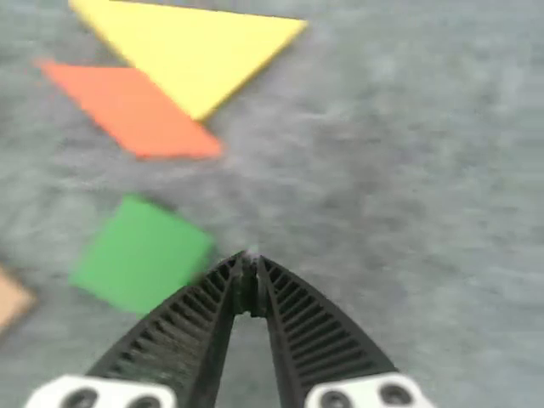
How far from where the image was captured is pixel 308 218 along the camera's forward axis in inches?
6.19

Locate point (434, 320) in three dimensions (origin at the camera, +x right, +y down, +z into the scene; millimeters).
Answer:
(64, 48, 160)

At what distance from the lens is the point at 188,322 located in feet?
0.302

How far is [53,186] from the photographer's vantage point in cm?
13.9

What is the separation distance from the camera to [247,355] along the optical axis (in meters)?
0.141

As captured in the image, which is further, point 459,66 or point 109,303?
point 459,66

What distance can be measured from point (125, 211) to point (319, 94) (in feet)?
0.311

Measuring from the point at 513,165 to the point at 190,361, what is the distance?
0.176 m

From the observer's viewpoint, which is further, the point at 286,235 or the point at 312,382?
the point at 286,235

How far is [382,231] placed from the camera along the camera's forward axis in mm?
163

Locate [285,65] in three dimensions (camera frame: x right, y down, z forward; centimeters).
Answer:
(0.2, -6.2, 17.0)

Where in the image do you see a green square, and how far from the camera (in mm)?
(139, 250), 133 mm

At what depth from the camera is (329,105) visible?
0.170 meters

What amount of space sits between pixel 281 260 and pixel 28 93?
0.374 feet

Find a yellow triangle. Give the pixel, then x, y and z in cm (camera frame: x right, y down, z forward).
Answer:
(190, 46), at (-3.7, -6.6, 16.0)

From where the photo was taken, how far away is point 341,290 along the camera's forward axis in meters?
0.154

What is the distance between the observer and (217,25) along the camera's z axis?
0.164 m

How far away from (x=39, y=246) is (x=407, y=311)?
142 millimetres

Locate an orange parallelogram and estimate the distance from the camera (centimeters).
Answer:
[133, 111], 14.8 centimeters

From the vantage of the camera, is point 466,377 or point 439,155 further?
point 439,155
